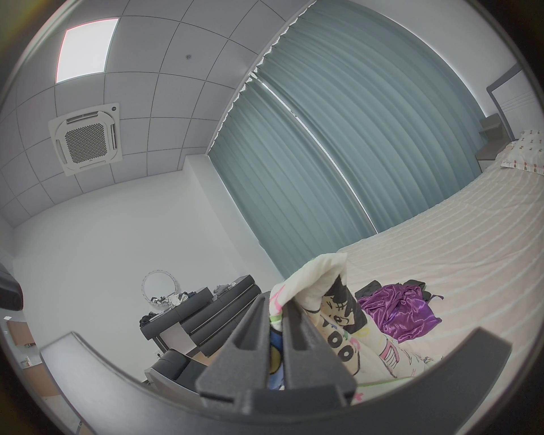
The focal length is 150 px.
<question>Distance of point <218, 299> from the lens, in centimeters?</question>
<answer>Around 171 cm</answer>
<question>Estimate how far from the lens point <246, 217> is. I need it in centimeters.</question>
<answer>Around 249 cm</answer>
<question>which of point <209, 159> and point <385, 189> does the camera see from farther away</question>
<answer>Point <209, 159></answer>
<question>Is the camera more than 400 cm away from point <169, 275>?</question>
<answer>No</answer>
<question>Find the real distance, not the image one, between point <385, 189> and point <354, 180>. I need it in centimeters.</question>
<answer>Around 31 cm</answer>
<question>How far away does point <263, 270> sit from the point where this was shot, in centimeters?</question>
<answer>Around 231 cm</answer>
<question>From where this photo was taken, how far away is point <354, 180>, in centimeters?</question>
<answer>Around 131 cm</answer>
